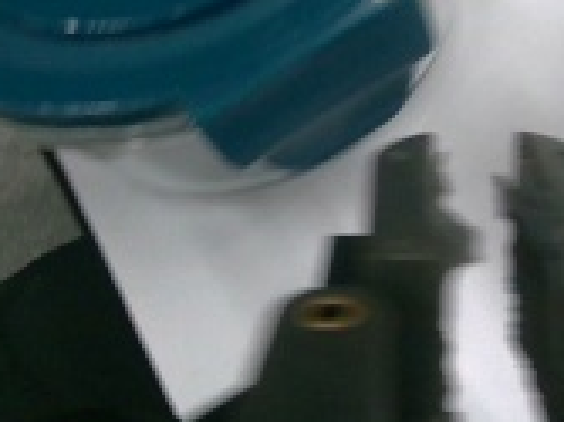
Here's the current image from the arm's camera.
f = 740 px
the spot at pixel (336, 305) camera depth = 76 mm
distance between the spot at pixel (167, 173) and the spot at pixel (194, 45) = 79 mm
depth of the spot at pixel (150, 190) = 221 mm
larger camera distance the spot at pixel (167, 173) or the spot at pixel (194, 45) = the spot at pixel (167, 173)
